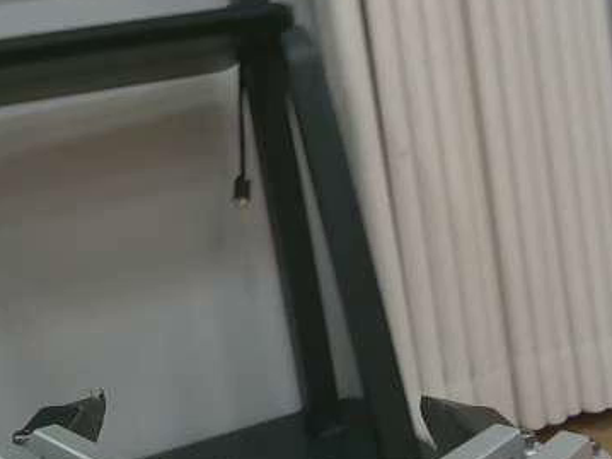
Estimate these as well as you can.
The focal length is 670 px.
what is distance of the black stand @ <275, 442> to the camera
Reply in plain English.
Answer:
Roughly 848mm.
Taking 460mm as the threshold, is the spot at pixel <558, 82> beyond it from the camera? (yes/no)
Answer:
yes
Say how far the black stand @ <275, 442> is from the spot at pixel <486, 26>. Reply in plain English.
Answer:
Close to 582mm.
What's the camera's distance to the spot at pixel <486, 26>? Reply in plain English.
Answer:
Roughly 848mm from the viewpoint.
